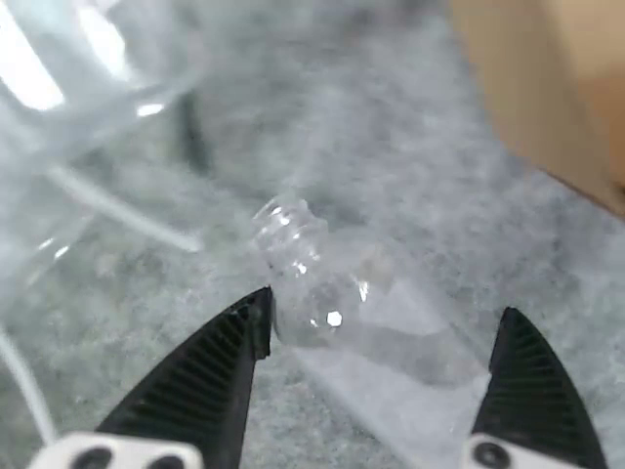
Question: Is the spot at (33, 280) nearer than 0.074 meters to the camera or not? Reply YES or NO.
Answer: NO.

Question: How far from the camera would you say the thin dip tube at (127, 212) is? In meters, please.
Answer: 0.129

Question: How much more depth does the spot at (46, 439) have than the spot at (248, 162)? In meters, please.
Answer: 0.043

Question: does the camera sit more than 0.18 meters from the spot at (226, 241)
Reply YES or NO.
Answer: NO.

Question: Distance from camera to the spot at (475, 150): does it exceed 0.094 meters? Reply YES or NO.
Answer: YES.

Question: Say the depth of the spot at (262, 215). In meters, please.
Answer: 0.130

